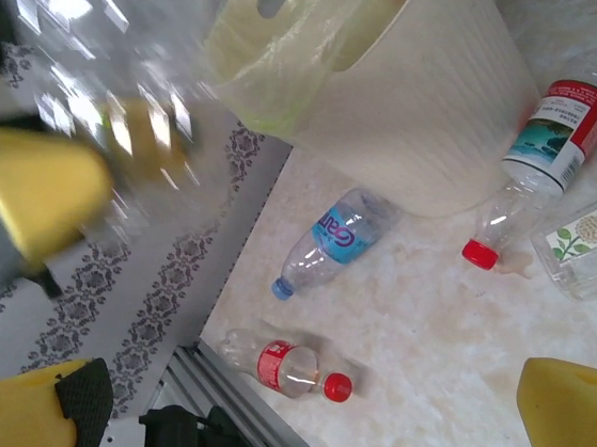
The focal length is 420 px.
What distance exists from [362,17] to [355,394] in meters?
0.39

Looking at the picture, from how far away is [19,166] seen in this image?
13.2 centimetres

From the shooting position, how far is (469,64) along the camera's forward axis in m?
0.35

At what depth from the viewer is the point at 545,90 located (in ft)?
1.53

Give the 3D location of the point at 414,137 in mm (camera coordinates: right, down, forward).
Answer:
(106, -79, 377)

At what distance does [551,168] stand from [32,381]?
1.342 feet

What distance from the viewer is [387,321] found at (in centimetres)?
49.5

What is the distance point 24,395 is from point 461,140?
39.3 centimetres

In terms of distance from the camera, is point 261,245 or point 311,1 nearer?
point 311,1

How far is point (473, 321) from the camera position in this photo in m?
0.42

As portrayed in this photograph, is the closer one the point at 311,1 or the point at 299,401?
the point at 311,1

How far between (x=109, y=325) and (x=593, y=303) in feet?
2.43

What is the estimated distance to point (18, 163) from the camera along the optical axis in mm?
132

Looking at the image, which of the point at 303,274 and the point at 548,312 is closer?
the point at 548,312

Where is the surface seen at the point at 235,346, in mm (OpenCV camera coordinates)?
(-96, 187, 645)

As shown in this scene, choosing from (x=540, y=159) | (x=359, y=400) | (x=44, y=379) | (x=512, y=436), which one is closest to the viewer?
(x=44, y=379)

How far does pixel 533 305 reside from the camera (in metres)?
0.38

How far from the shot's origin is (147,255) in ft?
2.60

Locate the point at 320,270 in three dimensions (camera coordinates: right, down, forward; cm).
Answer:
(3.1, 6.4, 57.2)

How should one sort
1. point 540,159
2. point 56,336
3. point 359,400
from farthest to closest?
point 56,336
point 359,400
point 540,159

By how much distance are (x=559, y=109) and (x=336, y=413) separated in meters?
0.40

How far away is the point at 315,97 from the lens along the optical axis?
333 millimetres

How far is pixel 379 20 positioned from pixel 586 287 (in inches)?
11.15
